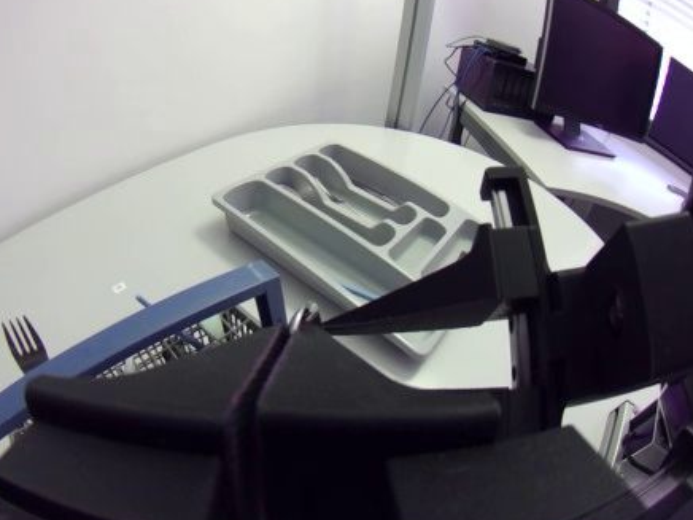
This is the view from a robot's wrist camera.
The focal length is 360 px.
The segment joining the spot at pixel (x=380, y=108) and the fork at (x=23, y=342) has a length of 130 centimetres.
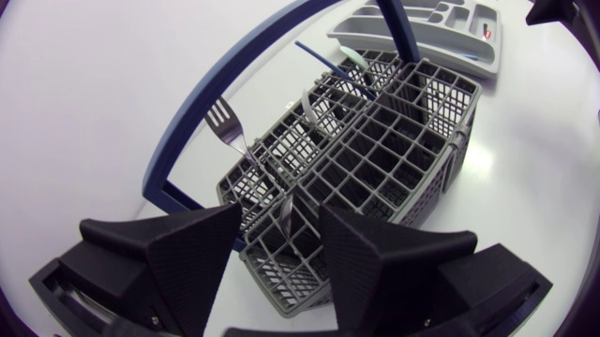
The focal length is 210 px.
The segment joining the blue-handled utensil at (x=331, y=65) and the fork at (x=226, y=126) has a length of 11 centimetres.
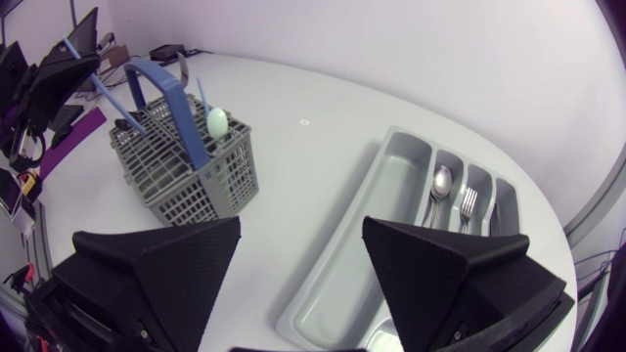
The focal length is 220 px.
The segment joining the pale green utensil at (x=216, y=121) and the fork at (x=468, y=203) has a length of 40 centimetres.
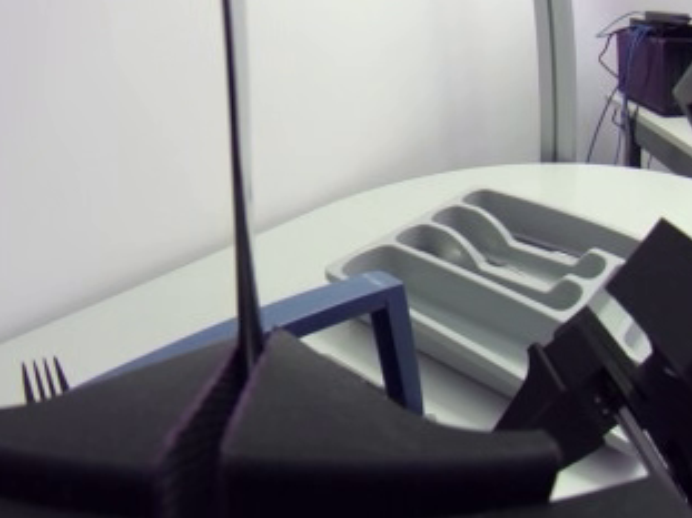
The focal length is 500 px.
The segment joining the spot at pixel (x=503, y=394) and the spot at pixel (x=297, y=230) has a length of 44 centimetres.
